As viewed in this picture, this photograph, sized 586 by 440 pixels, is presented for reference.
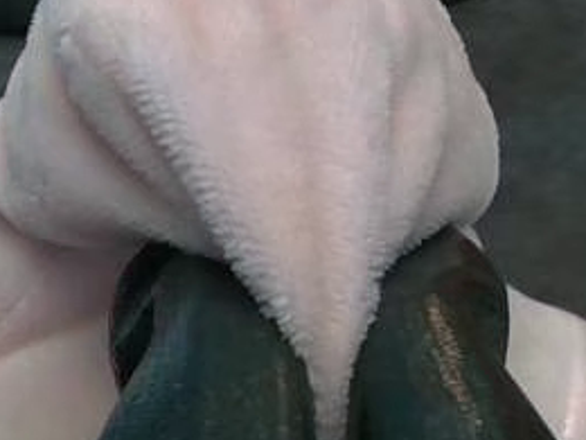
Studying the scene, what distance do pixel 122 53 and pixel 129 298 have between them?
0.078 feet

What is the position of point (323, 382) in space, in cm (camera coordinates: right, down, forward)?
(0.2, 1.2, 6.7)

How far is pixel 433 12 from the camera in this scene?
0.092 metres

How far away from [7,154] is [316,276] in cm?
5.3

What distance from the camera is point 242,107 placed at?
0.075 meters

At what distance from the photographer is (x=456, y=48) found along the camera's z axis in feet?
0.309

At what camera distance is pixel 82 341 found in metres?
0.113

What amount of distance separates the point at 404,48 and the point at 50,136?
3.6 centimetres

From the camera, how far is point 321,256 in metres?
0.071

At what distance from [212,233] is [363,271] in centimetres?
1.3

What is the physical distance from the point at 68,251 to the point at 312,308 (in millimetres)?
52

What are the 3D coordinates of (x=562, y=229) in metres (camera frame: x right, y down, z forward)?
(0.175, 0.005, 0.611)

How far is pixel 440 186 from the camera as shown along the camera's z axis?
0.279ft

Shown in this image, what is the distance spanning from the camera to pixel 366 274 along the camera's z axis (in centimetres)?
7.1

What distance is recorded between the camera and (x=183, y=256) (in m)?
0.079

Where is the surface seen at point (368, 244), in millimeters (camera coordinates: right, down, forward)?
(6, 2, 72)

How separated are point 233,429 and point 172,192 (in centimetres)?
2.5

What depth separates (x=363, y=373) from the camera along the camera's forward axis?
0.066m
